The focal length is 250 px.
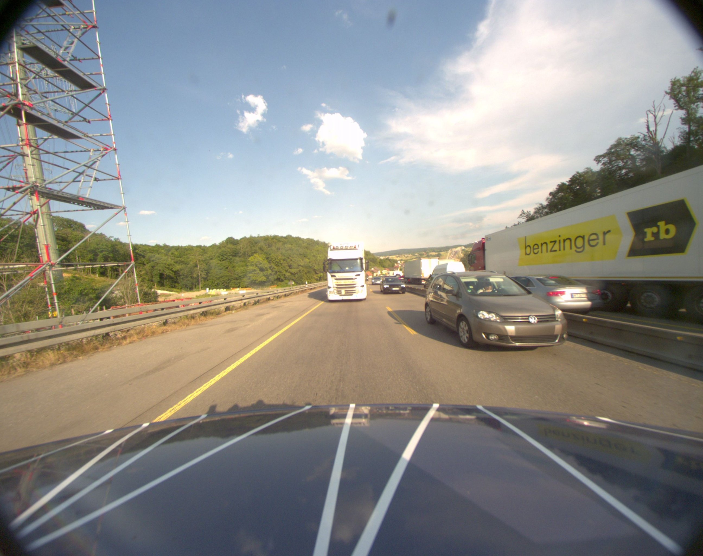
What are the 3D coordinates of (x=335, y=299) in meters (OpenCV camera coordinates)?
(-1.07, 1.11, 15.07)

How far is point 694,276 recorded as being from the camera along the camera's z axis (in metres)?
6.21

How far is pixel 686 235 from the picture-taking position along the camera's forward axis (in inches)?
249

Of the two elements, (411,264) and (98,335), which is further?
(411,264)

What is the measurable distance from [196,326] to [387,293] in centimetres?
1582

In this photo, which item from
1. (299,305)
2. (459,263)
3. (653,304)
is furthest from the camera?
(459,263)

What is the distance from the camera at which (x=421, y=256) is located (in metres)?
35.3

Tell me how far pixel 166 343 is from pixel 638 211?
564 inches

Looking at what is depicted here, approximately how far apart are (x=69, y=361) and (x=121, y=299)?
6766 cm

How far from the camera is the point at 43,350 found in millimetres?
4827

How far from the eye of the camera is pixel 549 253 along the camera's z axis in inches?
428

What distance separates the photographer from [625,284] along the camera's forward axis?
7.85 meters

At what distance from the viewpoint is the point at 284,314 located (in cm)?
1169

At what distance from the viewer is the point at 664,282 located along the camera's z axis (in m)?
6.85

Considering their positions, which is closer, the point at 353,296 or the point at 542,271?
the point at 542,271

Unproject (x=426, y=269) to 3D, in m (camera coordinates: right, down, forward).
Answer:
(10.54, -1.67, 35.37)

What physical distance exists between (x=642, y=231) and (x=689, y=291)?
194 centimetres

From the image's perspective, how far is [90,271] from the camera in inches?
350

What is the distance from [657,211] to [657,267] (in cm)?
154

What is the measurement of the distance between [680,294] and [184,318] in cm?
1531

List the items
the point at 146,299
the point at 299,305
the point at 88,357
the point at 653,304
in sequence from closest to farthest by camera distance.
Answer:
the point at 88,357 < the point at 653,304 < the point at 299,305 < the point at 146,299

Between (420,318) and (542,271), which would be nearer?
(420,318)

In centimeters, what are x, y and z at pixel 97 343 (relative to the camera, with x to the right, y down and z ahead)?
(-638, 157, 617)
